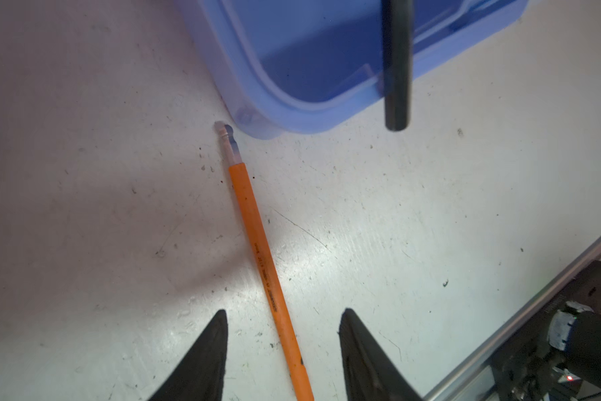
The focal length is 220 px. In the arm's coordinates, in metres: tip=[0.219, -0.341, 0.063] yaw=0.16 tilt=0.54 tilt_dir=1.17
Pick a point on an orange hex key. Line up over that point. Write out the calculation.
Orange hex key: at (261, 250)
Going straight down, the gripper lands at: (255, 279)
Gap right in the image ≈ 0.002 m
Gap up in the image ≈ 0.021 m
Image right, in the arm's axes = (cos(yaw), sin(yaw)) = (cos(0.16), sin(0.16)) = (0.987, 0.159)
Image up, in the arm's axes = (-sin(yaw), cos(yaw)) = (-0.159, 0.987)
Move = gap right * image right + gap up * image up = 0.002 * (0.987, 0.159) + 0.021 * (-0.159, 0.987) = (-0.001, 0.021) m
Goal = tip + move = (0.219, -0.341) + (-0.001, 0.021) = (0.218, -0.320) m
Length of the move = sqrt((-0.001)^2 + 0.021^2) = 0.021 m
Lined up before moving (within 0.02 m)? 0.021 >= 0.02, so no
